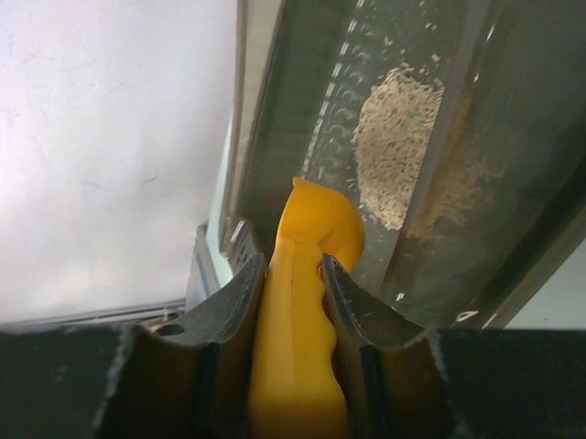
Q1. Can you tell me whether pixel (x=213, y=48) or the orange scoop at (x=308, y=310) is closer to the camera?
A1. the orange scoop at (x=308, y=310)

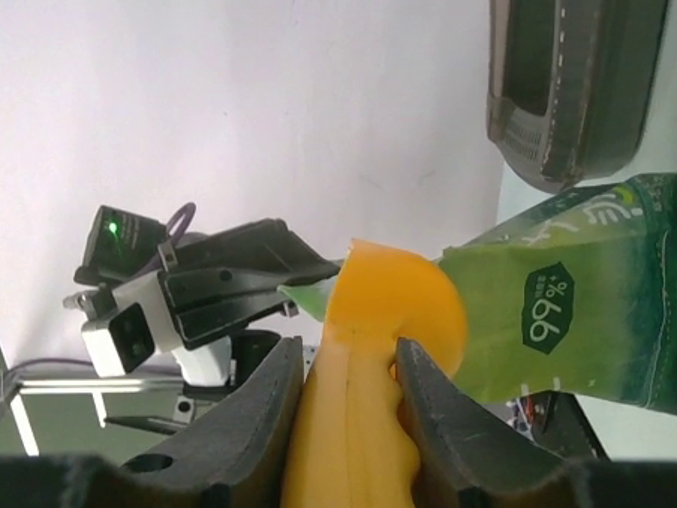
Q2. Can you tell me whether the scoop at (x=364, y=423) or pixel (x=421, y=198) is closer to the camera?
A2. the scoop at (x=364, y=423)

